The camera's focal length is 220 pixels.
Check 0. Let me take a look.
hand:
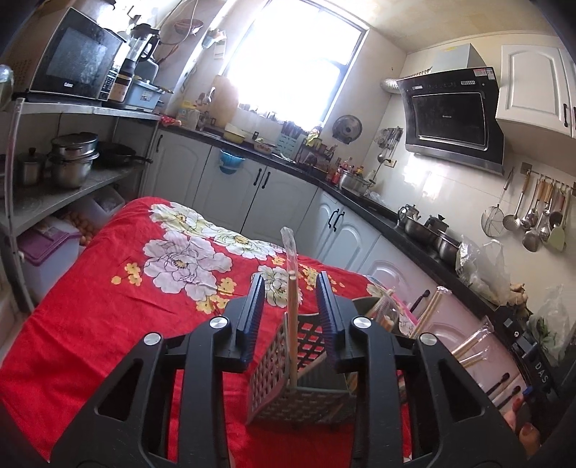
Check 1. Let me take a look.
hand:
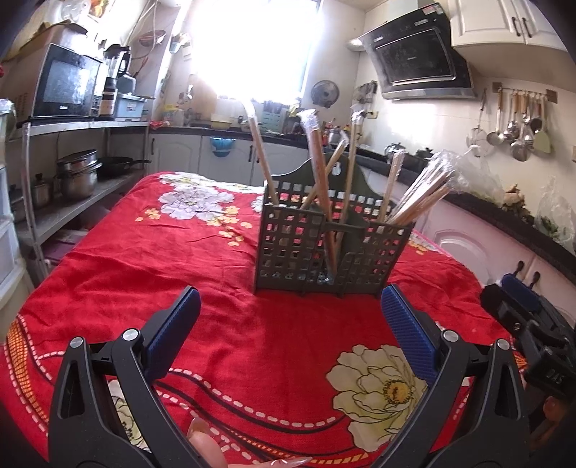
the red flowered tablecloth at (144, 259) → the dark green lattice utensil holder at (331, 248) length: 22.9 centimeters
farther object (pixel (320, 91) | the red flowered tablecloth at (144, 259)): pixel (320, 91)
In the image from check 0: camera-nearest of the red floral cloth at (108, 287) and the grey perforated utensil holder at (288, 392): the grey perforated utensil holder
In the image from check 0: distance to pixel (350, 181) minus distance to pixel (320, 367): 136.7 centimeters
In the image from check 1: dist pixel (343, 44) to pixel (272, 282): 264.6 centimeters
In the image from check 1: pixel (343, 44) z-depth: 175.3 centimeters
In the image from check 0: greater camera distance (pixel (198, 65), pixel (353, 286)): pixel (198, 65)
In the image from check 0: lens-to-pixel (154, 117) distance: 106.2 centimeters
